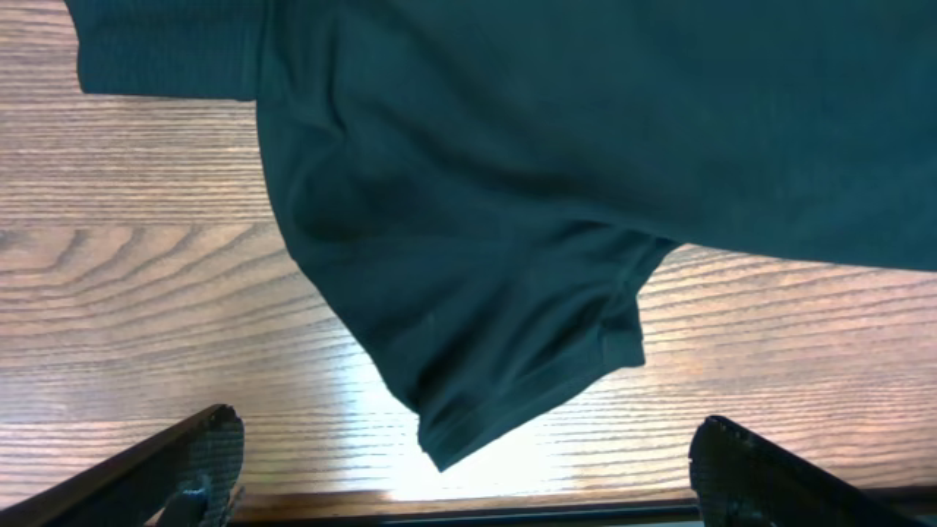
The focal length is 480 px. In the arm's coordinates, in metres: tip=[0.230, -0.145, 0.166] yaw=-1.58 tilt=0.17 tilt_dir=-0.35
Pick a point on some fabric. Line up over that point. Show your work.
Fabric: pixel (513, 141)
Going straight down, the gripper lands at: (451, 237)
Gap right in the image ≈ 0.032 m
Gap up in the image ≈ 0.050 m
Image right, in the arm's axes = (cos(yaw), sin(yaw)) = (cos(-1.58), sin(-1.58)) = (-0.009, -1.000)
Image up, in the arm's axes = (-sin(yaw), cos(yaw)) = (1.000, -0.009)
Move = gap right · image right + gap up · image up = 0.032 · (-0.009, -1.000) + 0.050 · (1.000, -0.009) = (0.050, -0.032) m
New position = tip + move = (0.230, -0.145) + (0.050, -0.032) = (0.280, -0.177) m
Length of the move = √(0.050² + (-0.032)²) = 0.059 m
Already lined up (within 0.02 m)? 0.059 ≥ 0.02, so no
